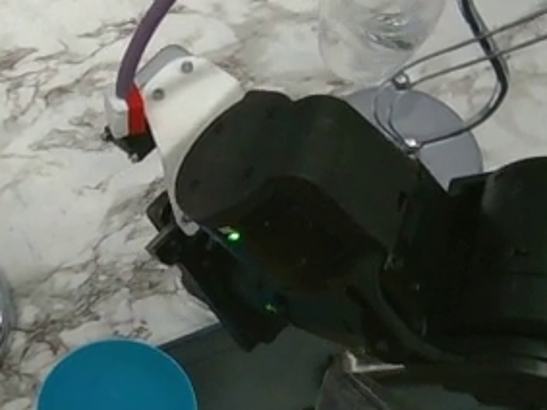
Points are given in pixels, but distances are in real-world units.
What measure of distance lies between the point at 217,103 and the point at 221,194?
0.085m

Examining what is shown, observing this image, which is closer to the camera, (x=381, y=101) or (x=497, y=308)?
(x=497, y=308)

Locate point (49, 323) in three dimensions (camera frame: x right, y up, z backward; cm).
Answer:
(-17.2, -9.1, -56.1)

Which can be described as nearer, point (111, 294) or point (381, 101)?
point (111, 294)

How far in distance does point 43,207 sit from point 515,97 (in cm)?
43.9

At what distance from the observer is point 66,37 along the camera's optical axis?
681mm

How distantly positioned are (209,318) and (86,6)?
0.317 m

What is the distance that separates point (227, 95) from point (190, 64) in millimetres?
26

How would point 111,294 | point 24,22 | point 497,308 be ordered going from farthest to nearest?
point 24,22
point 111,294
point 497,308

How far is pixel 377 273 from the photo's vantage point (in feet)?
0.927

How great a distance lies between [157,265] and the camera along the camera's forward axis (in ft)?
1.971

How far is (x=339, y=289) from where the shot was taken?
0.976 ft

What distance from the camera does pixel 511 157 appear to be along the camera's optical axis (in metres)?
0.717

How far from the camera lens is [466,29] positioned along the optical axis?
772 mm

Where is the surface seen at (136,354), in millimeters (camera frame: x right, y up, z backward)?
(-76, -83, -409)

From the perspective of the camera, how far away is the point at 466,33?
771 millimetres

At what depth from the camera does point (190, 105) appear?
0.351m

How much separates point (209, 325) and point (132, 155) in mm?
255

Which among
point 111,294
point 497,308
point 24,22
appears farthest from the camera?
point 24,22

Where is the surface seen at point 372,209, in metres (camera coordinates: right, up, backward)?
(0.034, -0.002, -0.278)

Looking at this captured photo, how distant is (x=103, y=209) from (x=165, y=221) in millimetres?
243

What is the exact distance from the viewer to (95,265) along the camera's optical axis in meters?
0.589
